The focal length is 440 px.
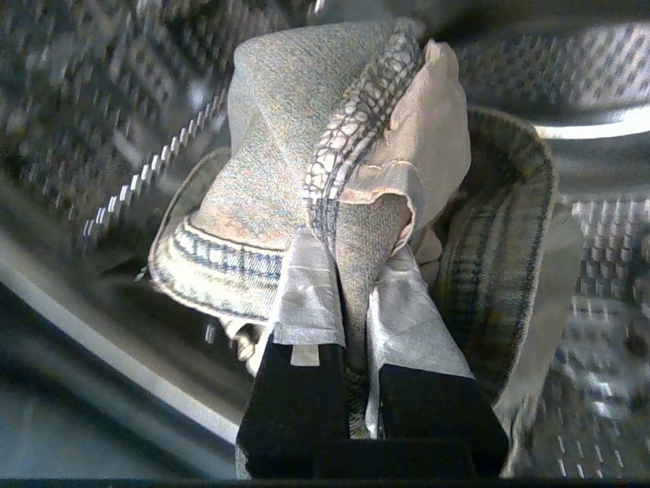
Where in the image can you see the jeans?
(278, 156)

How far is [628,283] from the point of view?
0.354 meters

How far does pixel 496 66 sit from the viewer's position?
1.539ft

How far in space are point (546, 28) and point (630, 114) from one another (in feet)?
0.399

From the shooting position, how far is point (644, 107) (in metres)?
0.438

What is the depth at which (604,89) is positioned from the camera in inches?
17.60

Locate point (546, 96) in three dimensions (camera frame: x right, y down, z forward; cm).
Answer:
(23.4, -15.6, 47.0)

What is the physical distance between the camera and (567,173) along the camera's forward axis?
44.6cm

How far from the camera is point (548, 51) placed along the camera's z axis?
445mm

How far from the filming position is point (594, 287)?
0.363 m

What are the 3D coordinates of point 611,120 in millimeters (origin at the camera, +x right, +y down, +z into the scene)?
(291, -126, 453)

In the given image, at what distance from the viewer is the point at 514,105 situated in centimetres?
48.5

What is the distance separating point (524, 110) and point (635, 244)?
0.611 ft
